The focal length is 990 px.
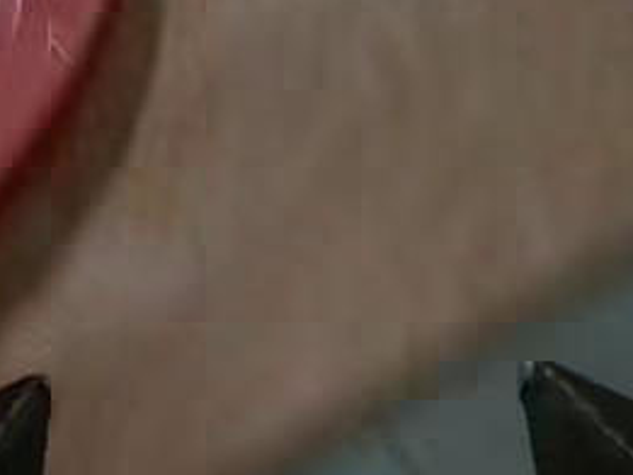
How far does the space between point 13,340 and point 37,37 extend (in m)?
0.065

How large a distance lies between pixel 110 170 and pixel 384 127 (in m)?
0.049

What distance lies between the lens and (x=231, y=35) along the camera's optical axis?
18.7 centimetres

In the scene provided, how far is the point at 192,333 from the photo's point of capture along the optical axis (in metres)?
0.150

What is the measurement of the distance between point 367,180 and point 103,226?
0.045m

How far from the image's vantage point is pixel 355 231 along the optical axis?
15.4 centimetres

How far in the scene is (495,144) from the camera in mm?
158

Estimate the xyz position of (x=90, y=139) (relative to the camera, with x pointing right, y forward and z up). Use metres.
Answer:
(-0.041, 0.179, 0.018)

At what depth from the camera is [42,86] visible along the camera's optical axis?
0.590ft

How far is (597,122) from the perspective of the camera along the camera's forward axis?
15.6 cm

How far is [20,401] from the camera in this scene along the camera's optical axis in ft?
0.318

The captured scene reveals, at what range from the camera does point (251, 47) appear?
0.605ft

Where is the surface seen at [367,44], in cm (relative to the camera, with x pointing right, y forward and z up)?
(0.9, 17.8, 3.4)

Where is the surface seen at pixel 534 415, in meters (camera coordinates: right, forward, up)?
(0.023, 0.109, -0.019)

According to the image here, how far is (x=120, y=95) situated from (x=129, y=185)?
0.074ft

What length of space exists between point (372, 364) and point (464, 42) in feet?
0.206

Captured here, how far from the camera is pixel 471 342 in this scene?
14.2cm
